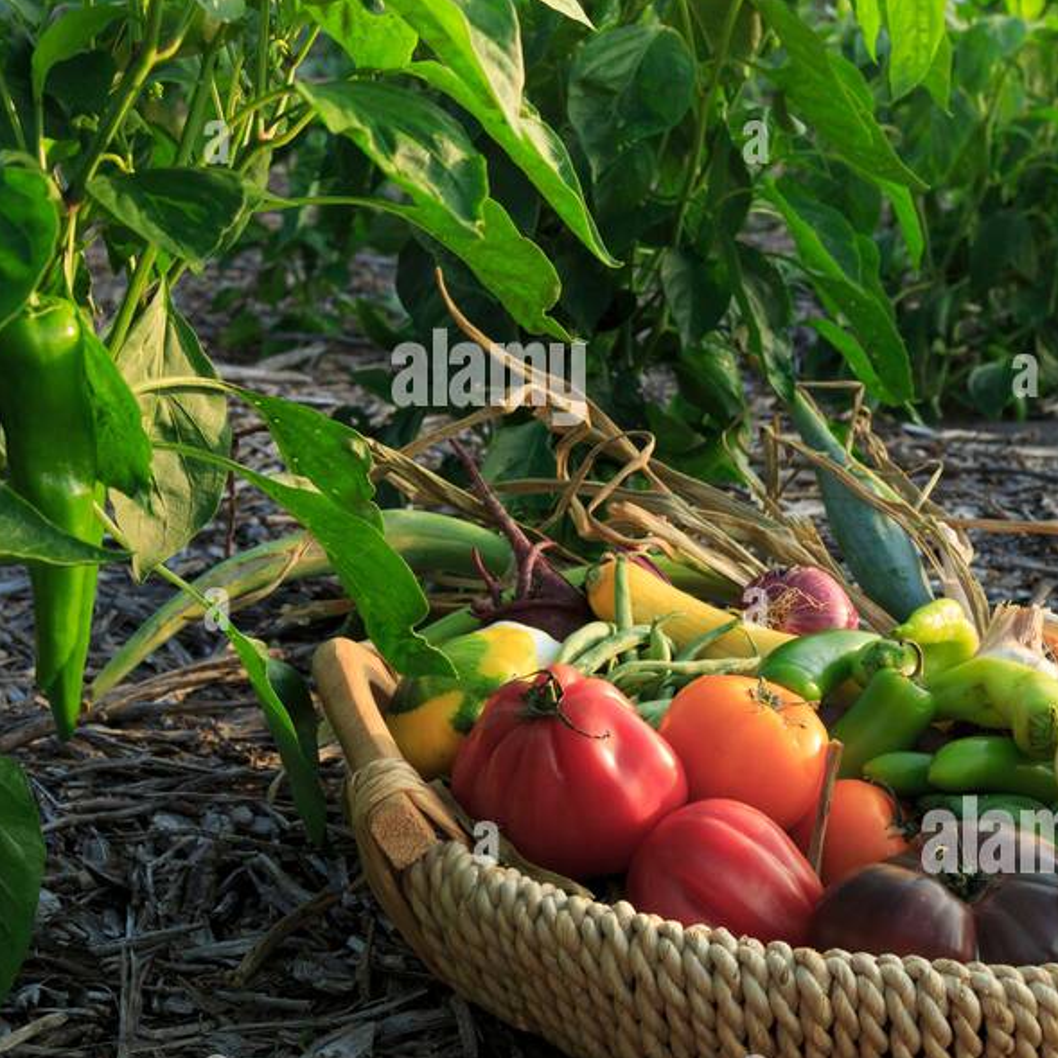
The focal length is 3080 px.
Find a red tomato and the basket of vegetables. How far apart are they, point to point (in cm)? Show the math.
Red tomato: pixel (566, 771), depth ~ 120.5 cm
Basket of vegetables: pixel (886, 819), depth ~ 123.6 cm
Offset in the image plane ~ 13.1 cm
Depth offset = 123.6 - 120.5 = 3.1 cm
Straight-line distance = sqrt(offset in the image plane**2 + depth offset**2) = sqrt(13.1**2 + 3.1**2) = 13.5 cm
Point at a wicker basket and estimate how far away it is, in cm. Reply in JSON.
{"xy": [933, 1006], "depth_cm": 106.2}
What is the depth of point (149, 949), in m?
1.281
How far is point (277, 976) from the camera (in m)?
1.262
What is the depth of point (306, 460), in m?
1.093
